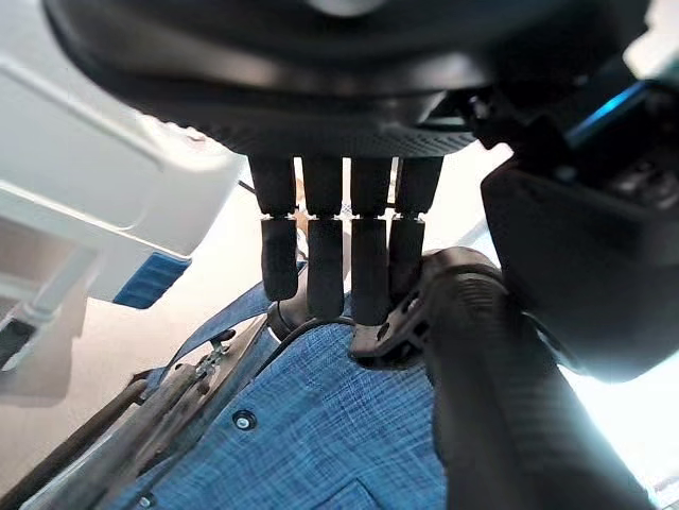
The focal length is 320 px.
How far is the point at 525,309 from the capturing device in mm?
72

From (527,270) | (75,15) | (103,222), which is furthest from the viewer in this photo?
(103,222)

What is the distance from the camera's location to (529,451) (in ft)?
0.131

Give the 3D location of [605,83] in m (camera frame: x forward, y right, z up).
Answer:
(0.051, 0.040, 0.029)

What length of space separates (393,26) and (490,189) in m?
0.036

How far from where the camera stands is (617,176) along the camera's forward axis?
50mm

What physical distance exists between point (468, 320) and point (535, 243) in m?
0.020

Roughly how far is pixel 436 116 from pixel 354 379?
16.1 centimetres

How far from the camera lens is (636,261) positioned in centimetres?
5.1

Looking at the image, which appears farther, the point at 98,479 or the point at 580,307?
the point at 98,479

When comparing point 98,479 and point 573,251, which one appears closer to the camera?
point 573,251

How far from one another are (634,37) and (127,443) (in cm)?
25.5

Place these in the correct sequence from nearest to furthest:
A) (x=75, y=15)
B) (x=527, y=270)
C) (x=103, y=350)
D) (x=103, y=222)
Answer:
(x=75, y=15) < (x=527, y=270) < (x=103, y=222) < (x=103, y=350)

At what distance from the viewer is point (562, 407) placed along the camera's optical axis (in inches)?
1.79

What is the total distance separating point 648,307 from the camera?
0.172 feet

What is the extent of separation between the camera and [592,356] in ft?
0.204

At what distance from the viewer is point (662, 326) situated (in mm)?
53

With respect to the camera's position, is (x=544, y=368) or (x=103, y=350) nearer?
(x=544, y=368)

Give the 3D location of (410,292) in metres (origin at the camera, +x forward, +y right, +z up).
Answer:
(0.106, 0.018, -0.009)

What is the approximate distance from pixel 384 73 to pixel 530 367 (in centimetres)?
5.3

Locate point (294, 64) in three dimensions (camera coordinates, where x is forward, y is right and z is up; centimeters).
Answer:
(5.2, -1.0, 3.3)

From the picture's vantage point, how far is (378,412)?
18.8 centimetres

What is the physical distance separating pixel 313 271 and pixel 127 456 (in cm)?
16.8
